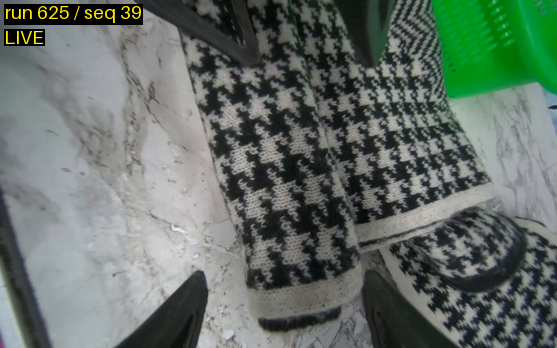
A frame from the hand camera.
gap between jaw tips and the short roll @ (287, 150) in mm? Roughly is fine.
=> Roughly 68 mm
